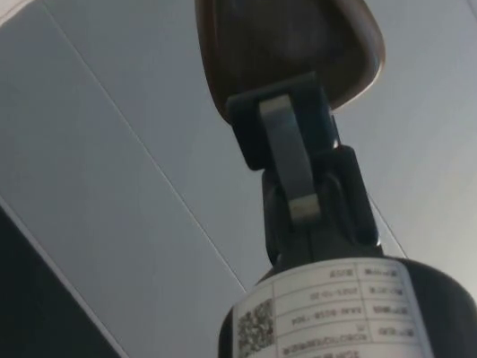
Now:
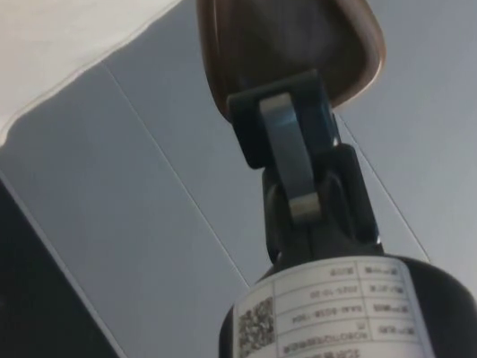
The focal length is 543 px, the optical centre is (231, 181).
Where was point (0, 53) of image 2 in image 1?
out of view
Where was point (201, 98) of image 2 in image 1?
[140, 30]
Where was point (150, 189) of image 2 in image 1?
[92, 126]
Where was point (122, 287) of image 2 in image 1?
[68, 224]
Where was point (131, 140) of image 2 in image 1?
[69, 75]
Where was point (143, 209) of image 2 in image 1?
[86, 146]
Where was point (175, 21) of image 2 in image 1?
out of view
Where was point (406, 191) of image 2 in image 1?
[342, 121]
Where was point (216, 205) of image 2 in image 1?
[160, 139]
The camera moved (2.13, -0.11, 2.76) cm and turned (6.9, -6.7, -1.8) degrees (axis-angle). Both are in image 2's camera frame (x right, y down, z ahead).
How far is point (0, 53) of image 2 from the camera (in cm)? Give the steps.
Same point in image 1: out of view, so can't triangulate
Estimated depth ≈ 46.2 cm
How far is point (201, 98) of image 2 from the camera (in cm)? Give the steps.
Same point in image 1: (140, 30)
Lens distortion: small
With the camera's turn undone = (140, 30) rotated by (-6.9, 6.7, 1.8) degrees = (209, 98)
Disparity in x = 209 − 201 = 8 px, too small to triangulate
Estimated depth ≈ 126.1 cm
